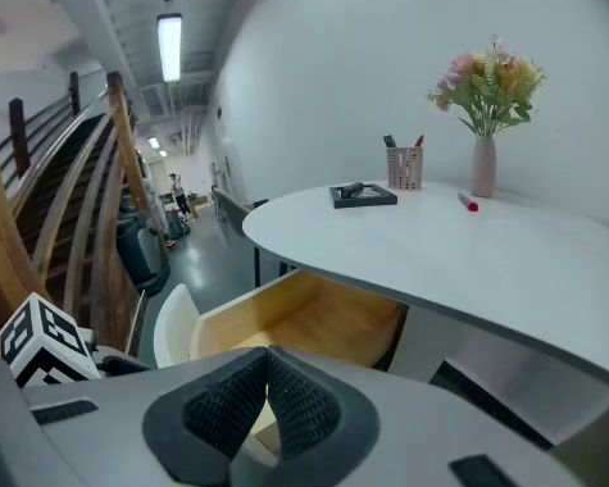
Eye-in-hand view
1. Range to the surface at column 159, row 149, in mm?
~3125 millimeters
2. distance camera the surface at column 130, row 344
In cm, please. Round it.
~80 centimeters
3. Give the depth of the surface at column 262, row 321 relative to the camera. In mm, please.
~380 millimeters
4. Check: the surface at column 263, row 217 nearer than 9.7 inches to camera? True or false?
false
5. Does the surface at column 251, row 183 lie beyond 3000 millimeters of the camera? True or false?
false
